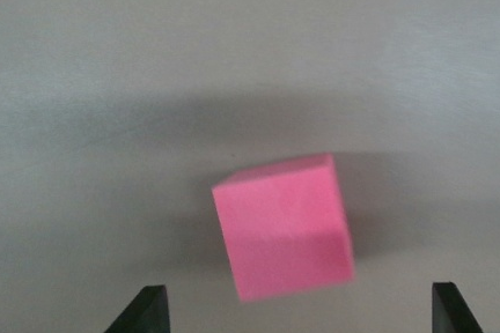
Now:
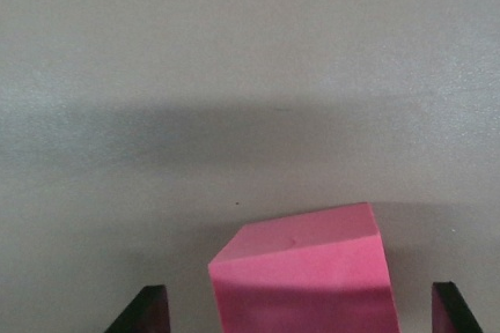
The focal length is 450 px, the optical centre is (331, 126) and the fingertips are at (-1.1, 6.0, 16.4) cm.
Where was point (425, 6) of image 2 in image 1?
[369, 3]
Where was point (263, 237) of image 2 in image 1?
[249, 174]
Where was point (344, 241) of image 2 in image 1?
[304, 171]
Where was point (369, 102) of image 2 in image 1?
[329, 77]
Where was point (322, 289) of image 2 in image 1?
[291, 204]
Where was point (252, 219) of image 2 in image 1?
[244, 166]
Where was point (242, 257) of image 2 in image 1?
[234, 184]
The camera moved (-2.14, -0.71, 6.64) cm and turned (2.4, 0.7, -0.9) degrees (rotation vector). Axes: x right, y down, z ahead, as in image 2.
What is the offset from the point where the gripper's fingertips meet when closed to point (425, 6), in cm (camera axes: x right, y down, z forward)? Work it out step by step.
In image 1: (369, 3)
Lens distortion: small
With the camera's turn undone = (369, 3) rotated by (-2.4, -0.7, 0.9) degrees = (365, 24)
Shift in x = 365 − 425 = -60 px
Pixels from centre = 365 − 331 = 34 px
Depth = (focal length × move right − pixels from centre × move ahead) / shift = (450 × (-2.14) − 34 × 6.64) / (-60) = (-963 − 225.76) / (-60) = -1188.76 / (-60) = 19.8 cm
Right of the camera = (x − centre x) × depth / focal length = (425 − 331) × 19.8 / 450 = 4.1 cm
Down from the camera = (y − centre y) × depth / focal length = (6 − 126) × 19.8 / 450 = -5.3 cm
From the fingertips = (right, down, depth) − fingertips = (4.1, -5.3, 19.8) − (-1.1, 6.0, 16.4) = (5.2, -11.3, 3.4) cm
Is that point where the fingertips would close? no
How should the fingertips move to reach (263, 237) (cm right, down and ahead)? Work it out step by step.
In image 1: (249, 174)
Lens distortion: small
With the camera's turn undone = (249, 174) rotated by (-2.4, -0.7, 0.9) degrees = (242, 192)
Shift in y = 192 − 237 = -45 px
Pixels from centre = 192 − 126 = 66 px
Depth = (focal length × move down − pixels from centre × move ahead) / shift = (450 × (-0.71) − 66 × 6.64) / (-45) = (-319.5 − 438.24) / (-45) = -757.74 / (-45) = 16.8 cm
Right of the camera = (x − centre x) × depth / focal length = (263 − 331) × 16.8 / 450 = -2.5 cm
Down from the camera = (y − centre y) × depth / focal length = (237 − 126) × 16.8 / 450 = 4.1 cm
From the fingertips = (right, down, depth) − fingertips = (-2.5, 4.1, 16.8) − (-1.1, 6.0, 16.4) = (-1.4, -1.9, 0.4) cm
Is that point where the fingertips would close? maybe
